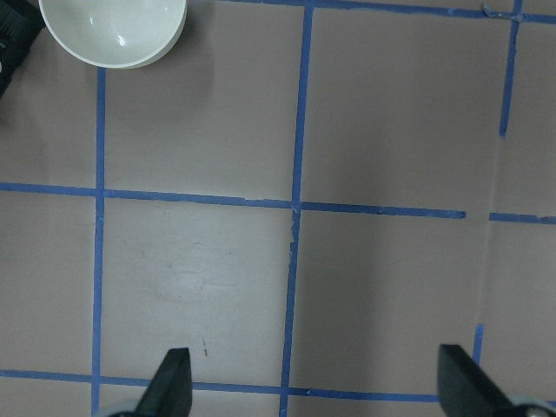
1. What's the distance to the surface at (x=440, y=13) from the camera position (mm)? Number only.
471
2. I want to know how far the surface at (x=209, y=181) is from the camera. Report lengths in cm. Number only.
49.0
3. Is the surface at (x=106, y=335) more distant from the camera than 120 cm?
No
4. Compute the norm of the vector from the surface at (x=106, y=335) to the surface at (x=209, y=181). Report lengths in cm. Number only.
23.7
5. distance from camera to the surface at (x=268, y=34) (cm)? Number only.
47.4
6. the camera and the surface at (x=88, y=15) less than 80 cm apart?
Yes
